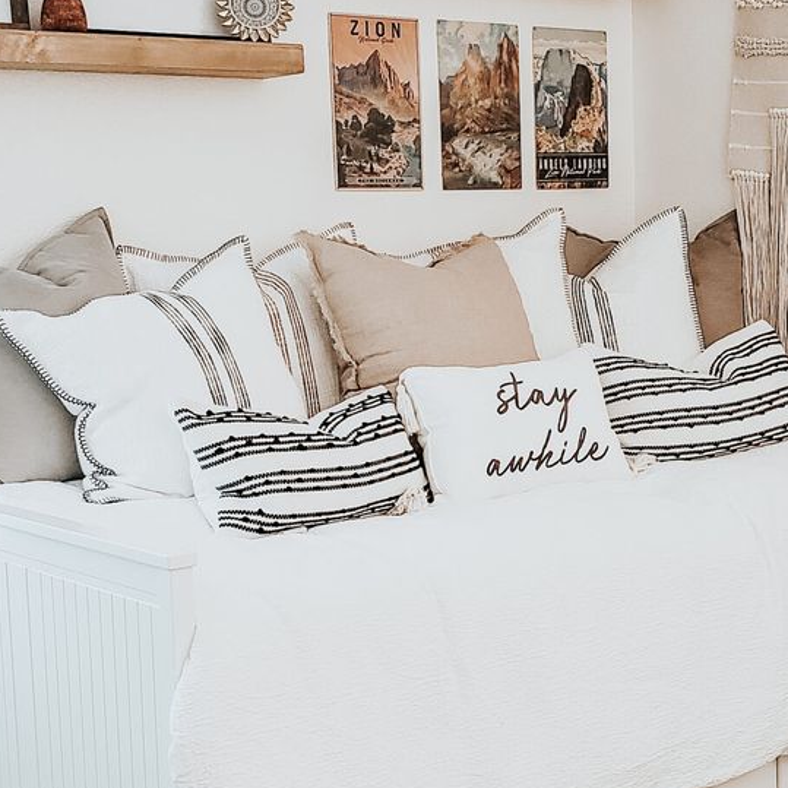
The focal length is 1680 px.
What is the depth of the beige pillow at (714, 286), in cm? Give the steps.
Edges: (710, 223), (724, 337)
Real size ≈ 26.1 cm
Size in pixels = √((724 − 710)² + (337 − 223)²) = 115 px
Depth = focal length × real size / size in pixels = 1680 × 26.1 / 115 = 381.3 cm
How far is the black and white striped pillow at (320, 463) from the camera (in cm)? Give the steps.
Edges: (192, 480), (421, 455)
Real size ≈ 36.1 cm
Size in pixels = √((421 − 192)² + (480 − 455)²) = 230 px
Depth = focal length × real size / size in pixels = 1680 × 36.1 / 230 = 263.7 cm
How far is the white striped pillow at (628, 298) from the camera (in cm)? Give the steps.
Edges: (673, 208), (673, 367)
Real size ≈ 34.7 cm
Size in pixels = 367 − 208 = 159 px
Depth = focal length × real size / size in pixels = 1680 × 34.7 / 159 = 366.6 cm
